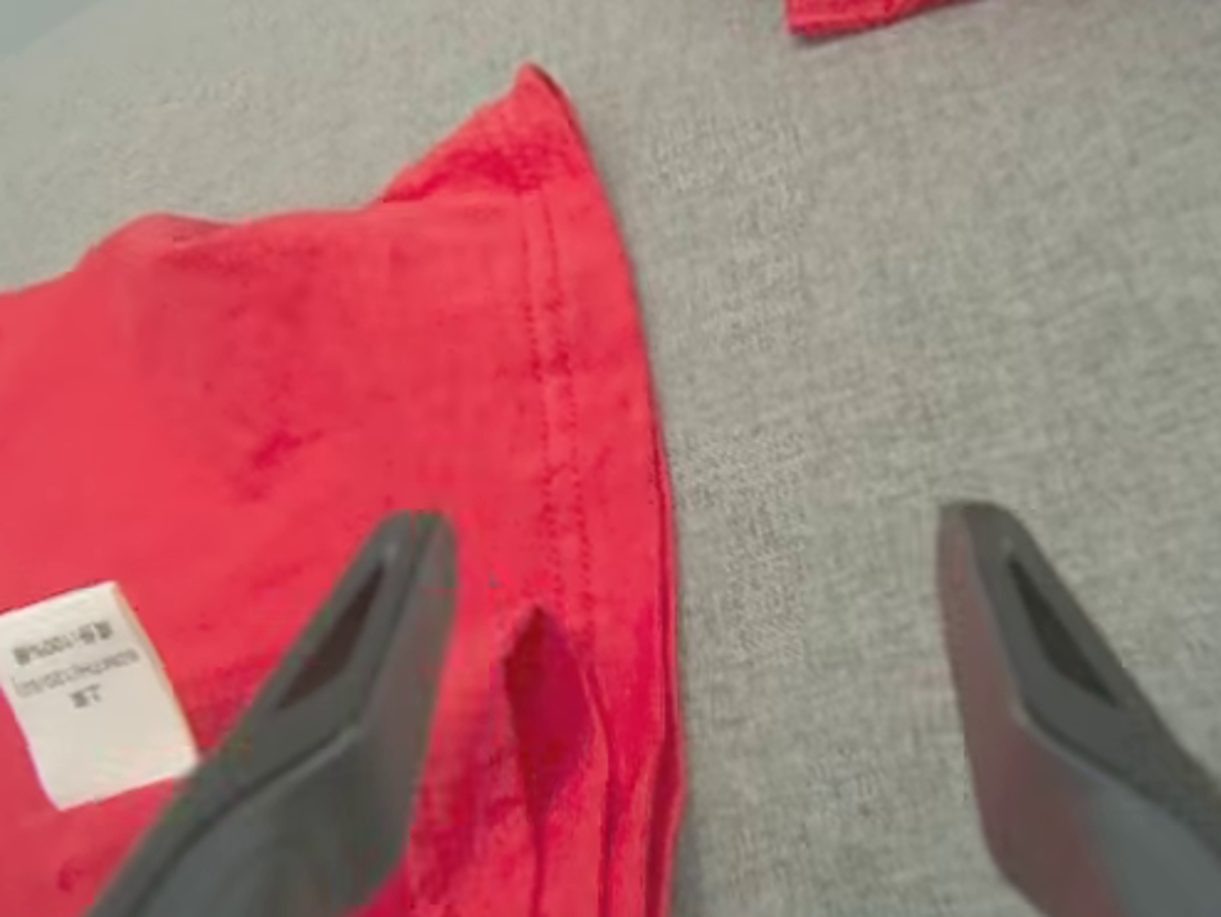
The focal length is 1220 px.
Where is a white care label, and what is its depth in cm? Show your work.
Pixel: (70, 656)
Edges: (50, 599), (127, 786)
Span in pixels = √((127 − 50)² + (786 − 599)²) = 202 px
Actual span ≈ 3.1 cm
Depth = focal length × actual span / span in pixels = 1220 × 3.1 / 202 = 18.7 cm
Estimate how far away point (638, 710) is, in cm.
16.5
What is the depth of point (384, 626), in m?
0.091
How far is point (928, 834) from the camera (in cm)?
14.7
